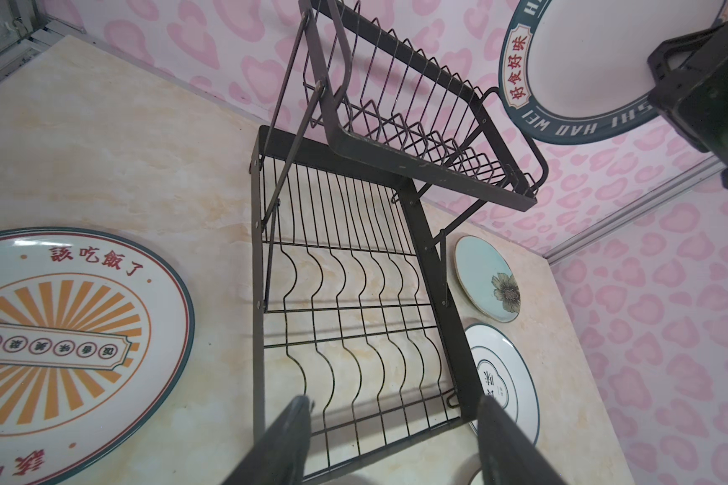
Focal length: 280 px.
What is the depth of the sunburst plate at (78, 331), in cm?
23.4
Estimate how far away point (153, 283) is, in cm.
29.0
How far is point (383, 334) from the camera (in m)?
0.419
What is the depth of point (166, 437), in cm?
25.1
